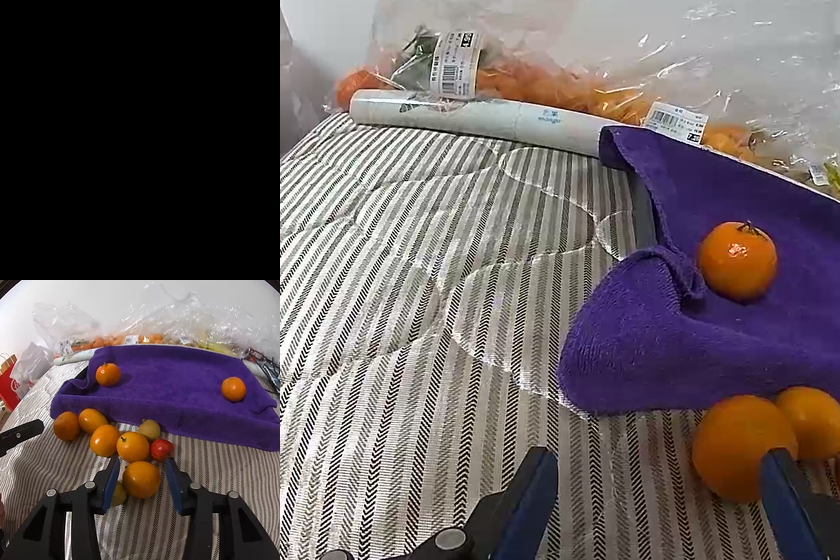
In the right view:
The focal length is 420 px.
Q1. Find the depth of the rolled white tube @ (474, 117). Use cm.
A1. 31.5 centimetres, roughly.

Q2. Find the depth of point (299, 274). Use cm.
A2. 18.8 centimetres, roughly.

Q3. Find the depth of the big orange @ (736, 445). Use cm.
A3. 12.6 centimetres, roughly.

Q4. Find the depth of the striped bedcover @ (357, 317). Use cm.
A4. 17.5 centimetres, roughly.

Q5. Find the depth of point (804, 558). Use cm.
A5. 6.1 centimetres, roughly.

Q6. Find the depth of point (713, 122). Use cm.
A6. 38.0 centimetres, roughly.

